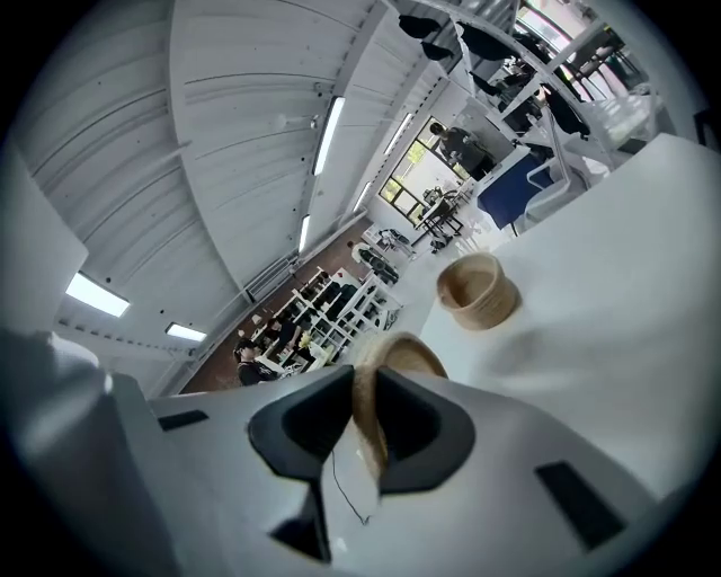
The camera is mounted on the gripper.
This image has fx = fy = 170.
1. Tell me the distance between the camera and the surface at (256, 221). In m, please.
2.50 metres
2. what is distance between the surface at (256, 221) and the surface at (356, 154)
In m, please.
2.74 metres
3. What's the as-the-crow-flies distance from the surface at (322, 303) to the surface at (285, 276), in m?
1.36 metres
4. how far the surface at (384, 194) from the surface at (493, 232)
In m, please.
3.63 metres
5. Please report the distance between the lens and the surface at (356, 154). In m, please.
3.42 metres
